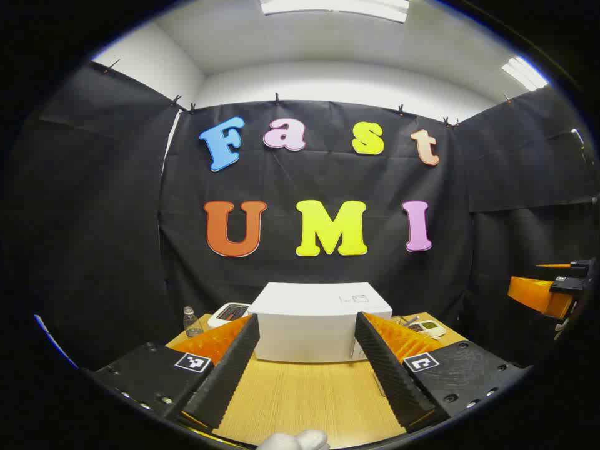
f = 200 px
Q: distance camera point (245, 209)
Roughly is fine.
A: 90cm
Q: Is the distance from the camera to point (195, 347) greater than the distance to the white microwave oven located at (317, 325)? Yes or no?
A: No
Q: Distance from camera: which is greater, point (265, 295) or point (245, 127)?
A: Point (245, 127)
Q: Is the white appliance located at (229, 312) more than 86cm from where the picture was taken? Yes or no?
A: No
